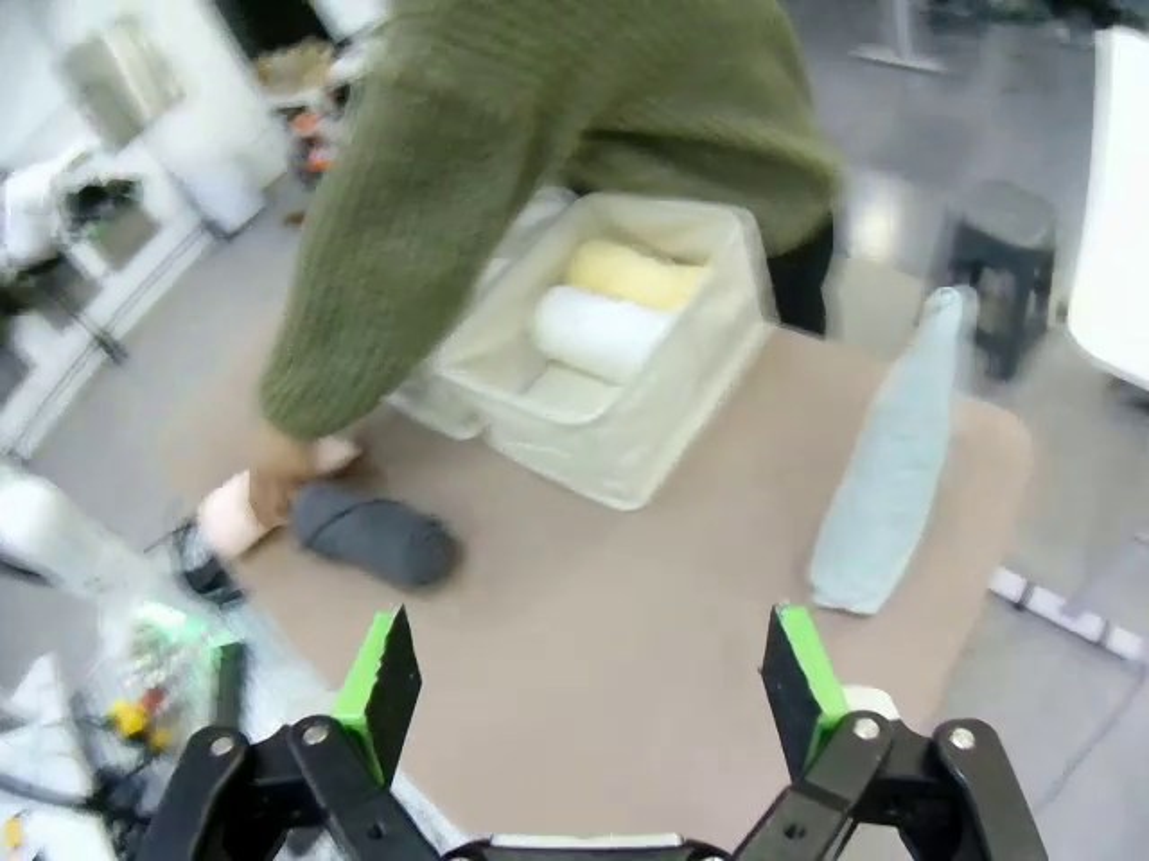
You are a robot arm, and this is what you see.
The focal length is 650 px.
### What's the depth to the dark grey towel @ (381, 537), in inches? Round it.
24 in

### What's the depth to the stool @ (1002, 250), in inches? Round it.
50 in

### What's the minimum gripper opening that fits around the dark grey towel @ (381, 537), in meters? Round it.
0.07 m

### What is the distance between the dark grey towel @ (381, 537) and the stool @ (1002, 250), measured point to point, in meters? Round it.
1.48 m

